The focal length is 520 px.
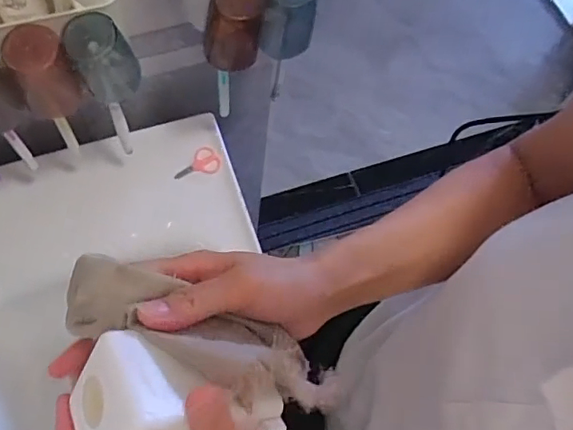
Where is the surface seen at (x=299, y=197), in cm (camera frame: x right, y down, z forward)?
(3.2, -5.4, 157.9)

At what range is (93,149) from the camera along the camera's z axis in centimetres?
69.7

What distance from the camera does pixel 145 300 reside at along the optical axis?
0.279m

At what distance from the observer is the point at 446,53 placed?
1.963 metres

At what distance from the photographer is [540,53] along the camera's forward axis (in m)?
1.940

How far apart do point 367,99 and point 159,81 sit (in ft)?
3.901

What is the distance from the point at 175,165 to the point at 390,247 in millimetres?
429

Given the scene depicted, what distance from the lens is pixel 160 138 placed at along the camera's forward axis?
28.89 inches

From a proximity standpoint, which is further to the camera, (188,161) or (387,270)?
(188,161)

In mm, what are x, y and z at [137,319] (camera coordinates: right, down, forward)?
(-79, 54, 269)

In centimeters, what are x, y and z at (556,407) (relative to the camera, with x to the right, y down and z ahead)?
(11.2, 8.0, 23.5)

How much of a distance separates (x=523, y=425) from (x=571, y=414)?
0.040 metres

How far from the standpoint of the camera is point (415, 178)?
164.8cm

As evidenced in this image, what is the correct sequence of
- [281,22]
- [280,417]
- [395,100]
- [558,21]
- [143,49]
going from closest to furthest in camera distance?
[280,417]
[281,22]
[143,49]
[395,100]
[558,21]

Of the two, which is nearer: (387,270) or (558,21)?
(387,270)

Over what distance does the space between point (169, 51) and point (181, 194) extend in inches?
7.78

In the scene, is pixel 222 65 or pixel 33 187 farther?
pixel 33 187

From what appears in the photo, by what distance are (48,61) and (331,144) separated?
1262mm

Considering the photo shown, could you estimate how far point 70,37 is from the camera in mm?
467

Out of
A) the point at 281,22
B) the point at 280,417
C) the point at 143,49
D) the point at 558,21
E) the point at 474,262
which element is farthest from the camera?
the point at 558,21

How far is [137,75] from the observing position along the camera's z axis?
562mm

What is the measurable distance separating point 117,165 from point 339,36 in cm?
135.0

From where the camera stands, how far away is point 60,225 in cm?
69.0
